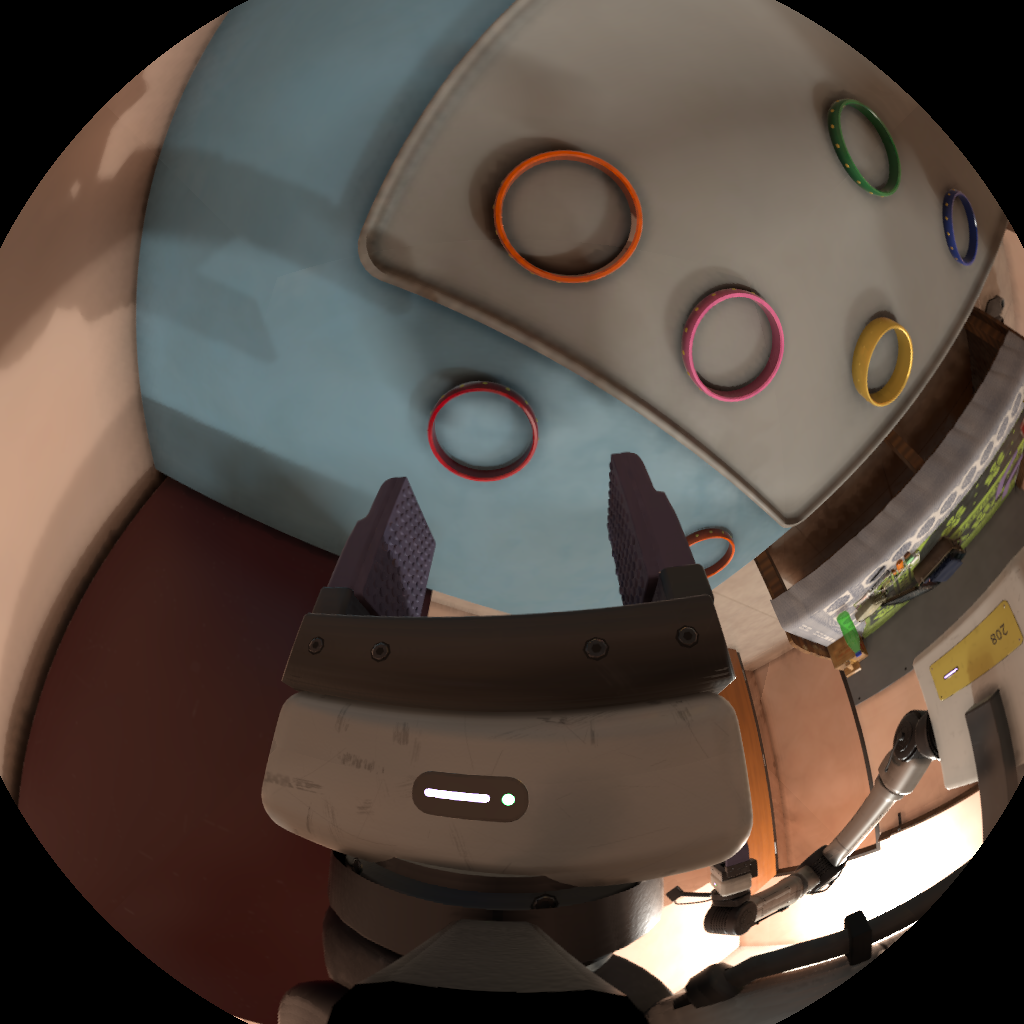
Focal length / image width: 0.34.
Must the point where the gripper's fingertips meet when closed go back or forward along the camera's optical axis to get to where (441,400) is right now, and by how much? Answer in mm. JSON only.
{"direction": "forward", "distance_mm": 34}

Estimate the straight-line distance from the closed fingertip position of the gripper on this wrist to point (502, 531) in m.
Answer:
0.111

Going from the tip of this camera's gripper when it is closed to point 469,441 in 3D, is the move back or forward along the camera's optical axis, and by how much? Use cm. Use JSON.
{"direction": "forward", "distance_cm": 6.0}

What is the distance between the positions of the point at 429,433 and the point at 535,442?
0.185 feet

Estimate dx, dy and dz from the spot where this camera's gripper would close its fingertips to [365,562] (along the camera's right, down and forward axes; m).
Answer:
(-0.043, 0.018, -0.037)

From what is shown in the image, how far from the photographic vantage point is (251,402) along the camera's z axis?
168 millimetres

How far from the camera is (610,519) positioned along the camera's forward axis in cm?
12.6

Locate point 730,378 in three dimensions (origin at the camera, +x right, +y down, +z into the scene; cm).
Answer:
(11.6, -7.1, 14.9)

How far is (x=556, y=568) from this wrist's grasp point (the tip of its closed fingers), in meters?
0.150

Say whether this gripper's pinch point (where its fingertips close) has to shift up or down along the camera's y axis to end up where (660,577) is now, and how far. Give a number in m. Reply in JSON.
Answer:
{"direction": "down", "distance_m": 0.019}

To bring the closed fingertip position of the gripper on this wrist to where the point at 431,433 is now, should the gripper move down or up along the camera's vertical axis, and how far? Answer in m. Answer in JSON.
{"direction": "up", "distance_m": 0.038}

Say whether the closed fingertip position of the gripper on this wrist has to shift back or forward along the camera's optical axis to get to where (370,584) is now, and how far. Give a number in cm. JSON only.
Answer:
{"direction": "back", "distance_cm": 4.1}

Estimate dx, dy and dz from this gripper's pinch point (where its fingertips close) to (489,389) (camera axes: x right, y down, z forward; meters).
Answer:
(-0.011, -0.056, 0.029)

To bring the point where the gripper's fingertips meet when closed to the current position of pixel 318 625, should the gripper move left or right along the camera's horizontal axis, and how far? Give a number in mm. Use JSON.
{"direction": "left", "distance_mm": 46}

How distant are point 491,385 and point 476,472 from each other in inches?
2.24

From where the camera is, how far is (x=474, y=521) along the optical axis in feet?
0.771

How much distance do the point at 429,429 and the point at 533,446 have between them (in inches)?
2.20

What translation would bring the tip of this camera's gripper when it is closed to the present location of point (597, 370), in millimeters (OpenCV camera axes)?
(40, -64, 21)

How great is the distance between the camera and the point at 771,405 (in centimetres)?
15.7

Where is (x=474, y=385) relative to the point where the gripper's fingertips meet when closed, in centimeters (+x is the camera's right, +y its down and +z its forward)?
(-1.9, -5.8, 2.9)
